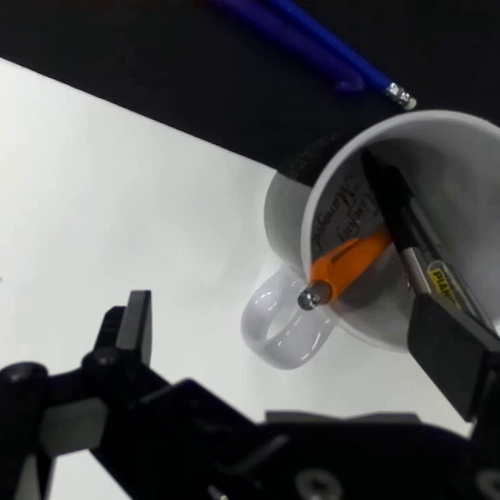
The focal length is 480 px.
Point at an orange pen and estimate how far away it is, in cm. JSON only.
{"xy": [342, 264], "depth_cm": 17.6}
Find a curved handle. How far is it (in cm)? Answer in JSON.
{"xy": [287, 332], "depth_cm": 19.5}
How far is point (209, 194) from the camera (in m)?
0.267
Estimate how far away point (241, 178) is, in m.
0.266
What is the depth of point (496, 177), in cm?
17.4
